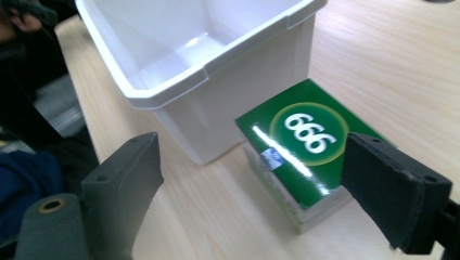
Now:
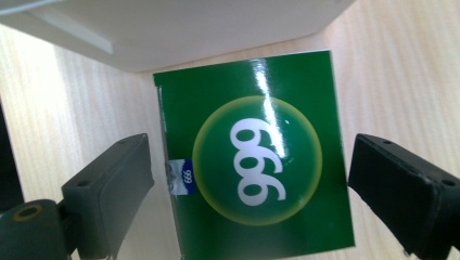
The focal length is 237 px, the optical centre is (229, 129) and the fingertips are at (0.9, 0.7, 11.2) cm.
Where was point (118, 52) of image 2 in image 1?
[208, 130]
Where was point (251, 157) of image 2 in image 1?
[304, 130]
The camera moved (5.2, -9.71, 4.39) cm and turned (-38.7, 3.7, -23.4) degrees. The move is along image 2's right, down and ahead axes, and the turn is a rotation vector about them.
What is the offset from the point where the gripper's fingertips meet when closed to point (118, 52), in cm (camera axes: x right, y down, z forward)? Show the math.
Match in image 1: (208, 130)
Lens distortion: small
Without the rotation = (208, 130) rotated by (38.7, -3.7, 23.4) degrees = (226, -71)
Disparity in y = -71 - 52 = -123 px
Pixels from centre = -71 - 129 = -200 px
Depth = (focal length · move down - pixels from centre · move ahead) / disparity = (237 · (-9.71) - (-200) · 4.39) / (-123) = (-2301.27 - (-878)) / (-123) = -1423.27 / (-123) = 11.6 cm
Right of the camera = (x - centre x) · depth / focal length = (118 - 229) · 11.6 / 237 = -5.4 cm
Down from the camera = (y - centre y) · depth / focal length = (52 - 129) · 11.6 / 237 = -3.8 cm
From the fingertips = (right, down, depth) - fingertips = (-5.4, -3.8, 11.6) - (0.9, 0.7, 11.2) = (-6.3, -4.5, 0.4) cm
Between the fingers? no
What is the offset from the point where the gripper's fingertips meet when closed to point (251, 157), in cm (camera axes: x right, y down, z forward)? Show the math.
Match in image 1: (304, 130)
Lens distortion: small
Without the rotation = (304, 130) rotated by (38.7, -3.7, 23.4) degrees = (331, -13)
Disparity in y = -13 - 157 = -170 px
Pixels from centre = -13 - 129 = -142 px
Depth = (focal length · move down - pixels from centre · move ahead) / disparity = (237 · (-9.71) - (-142) · 4.39) / (-170) = (-2301.27 - (-623.38)) / (-170) = -1677.89 / (-170) = 9.9 cm
Right of the camera = (x - centre x) · depth / focal length = (251 - 229) · 9.9 / 237 = 0.9 cm
Down from the camera = (y - centre y) · depth / focal length = (157 - 129) · 9.9 / 237 = 1.2 cm
From the fingertips = (right, down, depth) - fingertips = (0.9, 1.2, 9.9) - (0.9, 0.7, 11.2) = (0.0, 0.5, -1.3) cm
Between the fingers? yes
